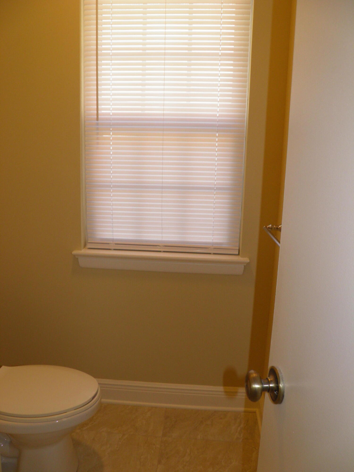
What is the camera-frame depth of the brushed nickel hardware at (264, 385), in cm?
69.5
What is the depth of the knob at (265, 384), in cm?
69.5
